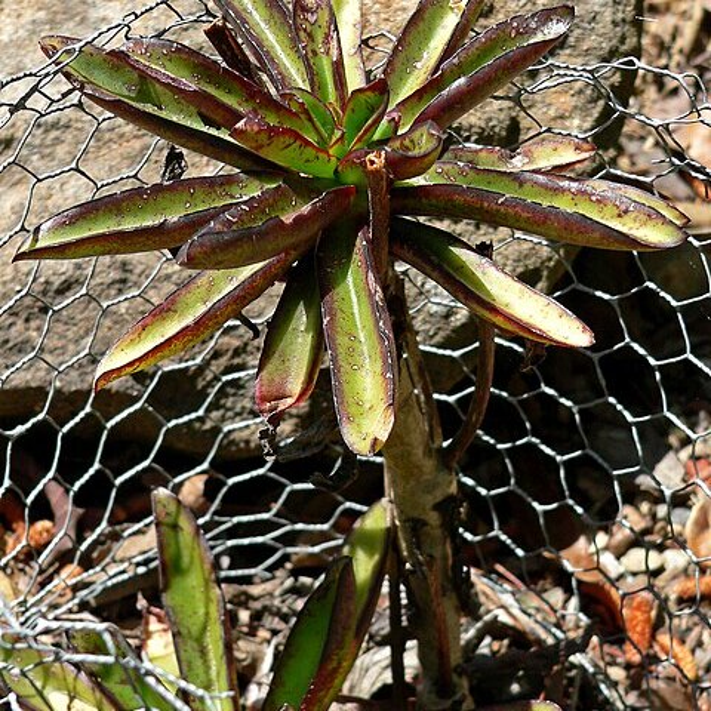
The dried stem at [477, 397] lies at roughly 0.938 m from the camera.
The dry fallen leaf at [639, 624] appears at a camera distance of 1.136 m.
The difference in camera distance, the plant stem at [424, 525] minus the purple-tinged leaf at [541, 206], is 0.138 m.
